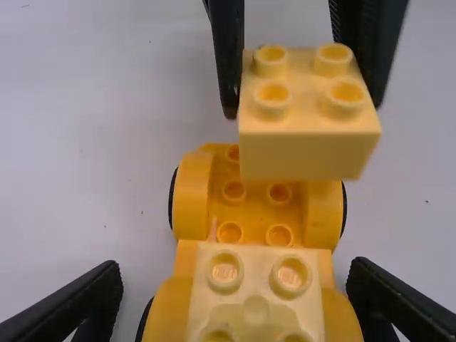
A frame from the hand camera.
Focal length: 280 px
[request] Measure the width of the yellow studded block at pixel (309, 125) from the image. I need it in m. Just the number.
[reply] 0.032
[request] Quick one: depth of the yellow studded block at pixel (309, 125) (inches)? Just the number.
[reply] 2.5
